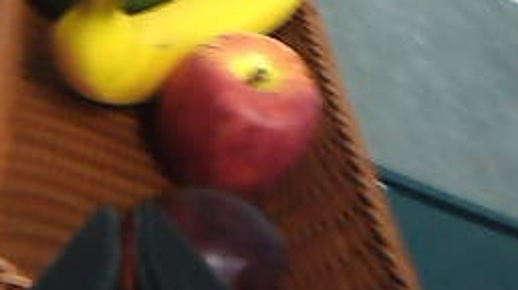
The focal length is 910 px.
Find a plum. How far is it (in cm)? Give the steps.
Location: (230, 240)
Endpoints: (183, 188), (278, 283)
Span in pixels = √((278 − 183)² + (283 − 188)²) = 134 px
True span ≈ 4.8 cm
Depth = focal length × true span ÷ span in pixels = 910 × 4.8 ÷ 134 = 32.6 cm
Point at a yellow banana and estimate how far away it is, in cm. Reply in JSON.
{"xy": [166, 35], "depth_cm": 43.1}
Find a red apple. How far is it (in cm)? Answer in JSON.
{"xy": [234, 111], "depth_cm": 38.5}
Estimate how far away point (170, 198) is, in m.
0.336
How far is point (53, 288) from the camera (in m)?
0.098
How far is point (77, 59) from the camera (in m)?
0.386
